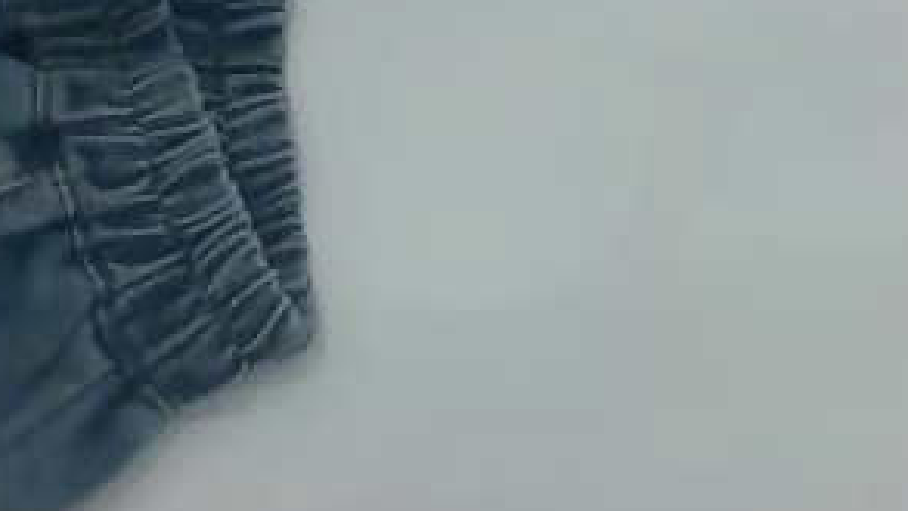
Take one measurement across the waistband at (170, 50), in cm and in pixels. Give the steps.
Physical span: about 7.3 cm
Edges: (27, 54), (284, 47)
Apparent span = sqrt((284 - 27)^2 + (54 - 47)^2) = 257 px
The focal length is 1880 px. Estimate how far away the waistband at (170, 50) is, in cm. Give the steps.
Depth = focal length * physical span / apparent span = 1880 * 7.3 / 257 = 53.4 cm
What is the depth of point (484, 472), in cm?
46.8
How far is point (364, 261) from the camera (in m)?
0.501
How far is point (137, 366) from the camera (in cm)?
49.0
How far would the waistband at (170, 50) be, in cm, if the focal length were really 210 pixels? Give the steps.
Depth = focal length * physical span / apparent span = 210 * 7.3 / 257 = 6.0 cm
